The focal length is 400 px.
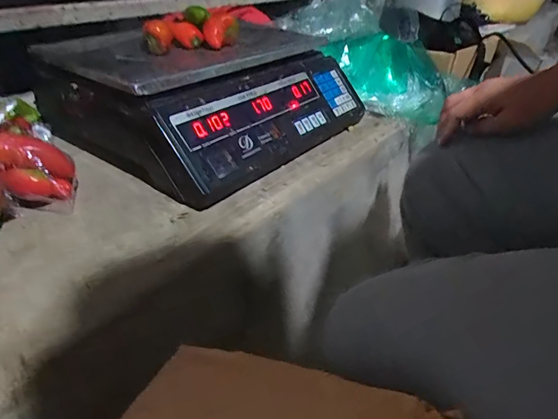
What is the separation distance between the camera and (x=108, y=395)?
36.1 cm

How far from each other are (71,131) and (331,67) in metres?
0.364

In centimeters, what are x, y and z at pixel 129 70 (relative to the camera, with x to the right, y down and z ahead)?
(-15.7, -14.7, 42.2)

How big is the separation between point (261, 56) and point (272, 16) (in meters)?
0.480

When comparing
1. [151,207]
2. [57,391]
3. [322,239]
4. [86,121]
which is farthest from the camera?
[322,239]

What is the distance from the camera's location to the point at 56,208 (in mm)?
393

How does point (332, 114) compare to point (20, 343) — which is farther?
point (332, 114)

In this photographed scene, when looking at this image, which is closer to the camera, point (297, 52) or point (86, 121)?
point (86, 121)

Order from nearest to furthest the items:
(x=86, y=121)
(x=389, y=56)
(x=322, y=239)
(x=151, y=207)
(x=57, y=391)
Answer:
(x=57, y=391) → (x=151, y=207) → (x=86, y=121) → (x=322, y=239) → (x=389, y=56)

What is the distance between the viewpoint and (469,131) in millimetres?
441

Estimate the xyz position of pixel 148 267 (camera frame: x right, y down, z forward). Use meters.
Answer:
(-0.108, 0.048, 0.332)

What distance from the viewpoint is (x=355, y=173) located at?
0.535m

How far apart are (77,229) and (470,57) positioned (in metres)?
0.758

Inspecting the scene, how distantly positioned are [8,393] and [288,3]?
3.017 feet

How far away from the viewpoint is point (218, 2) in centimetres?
78.4

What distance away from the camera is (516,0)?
4.351ft

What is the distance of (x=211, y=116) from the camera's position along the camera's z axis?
418 mm

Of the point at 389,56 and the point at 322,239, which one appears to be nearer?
the point at 322,239

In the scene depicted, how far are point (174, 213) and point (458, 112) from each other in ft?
1.061

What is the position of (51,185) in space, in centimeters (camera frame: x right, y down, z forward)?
(-22.0, -2.3, 38.8)

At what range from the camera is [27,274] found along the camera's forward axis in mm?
322

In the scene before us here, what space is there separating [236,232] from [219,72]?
0.189m

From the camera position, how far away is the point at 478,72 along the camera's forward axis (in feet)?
2.627
